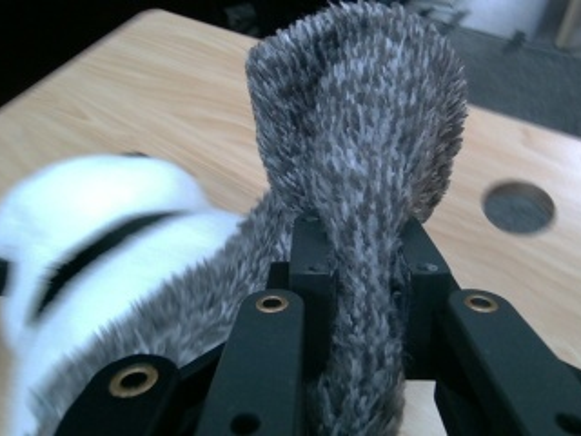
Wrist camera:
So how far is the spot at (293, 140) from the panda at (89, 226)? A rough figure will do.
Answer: 5 in
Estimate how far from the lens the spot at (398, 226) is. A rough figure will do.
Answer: 3 in
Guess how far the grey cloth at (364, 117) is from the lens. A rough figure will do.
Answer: 4 in
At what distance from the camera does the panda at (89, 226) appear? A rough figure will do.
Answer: 8 in
